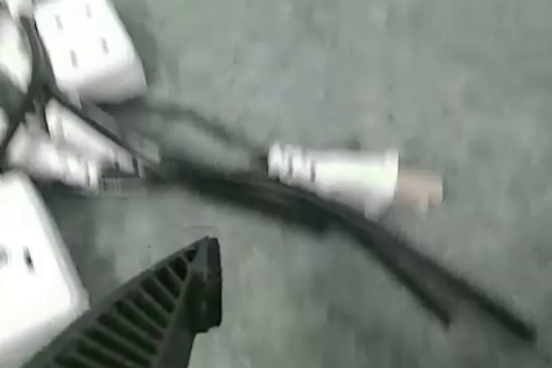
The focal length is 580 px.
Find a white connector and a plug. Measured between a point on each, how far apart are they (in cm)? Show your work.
White connector: pixel (361, 180), depth: about 18.5 cm
Plug: pixel (17, 286), depth: about 16.3 cm
Offset in the image plane: about 10.4 cm
Depth offset = 18.5 - 16.3 = 2.2 cm
Distance = sqrt(offset in the image plane^2 + depth offset^2) = sqrt(10.4^2 + 2.2^2) = 10.6 cm
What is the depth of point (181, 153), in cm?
20.6
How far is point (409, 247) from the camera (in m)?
0.181
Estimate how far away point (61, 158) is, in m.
0.194
